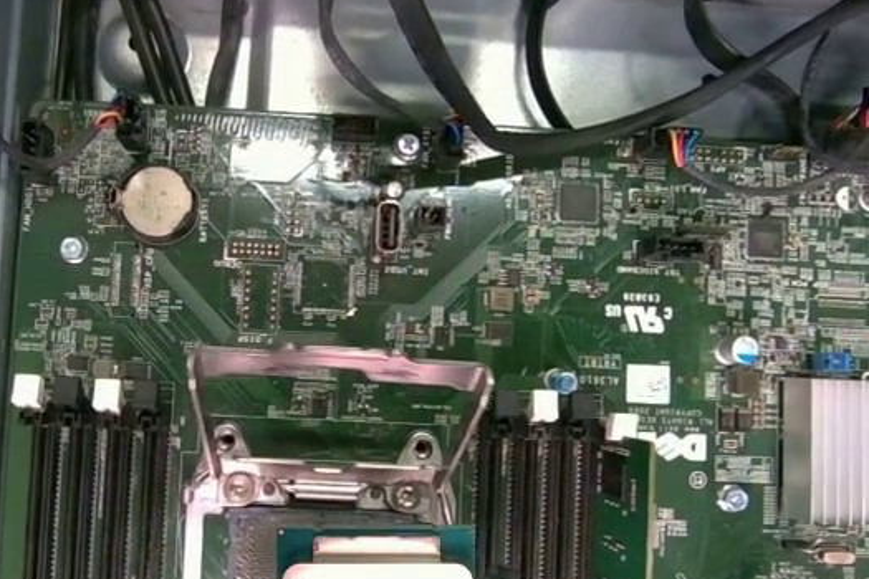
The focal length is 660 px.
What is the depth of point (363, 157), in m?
0.194
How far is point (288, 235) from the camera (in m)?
0.192
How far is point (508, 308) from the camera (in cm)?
19.2
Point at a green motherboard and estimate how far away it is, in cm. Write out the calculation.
Pixel: (616, 285)
Endpoints: (12, 407), (788, 407)
Span in pixels = 788 - 12 = 776 px
Actual span ~ 22.2 cm
Depth = focal length * actual span / span in pixels = 660 * 22.2 / 776 = 18.9 cm
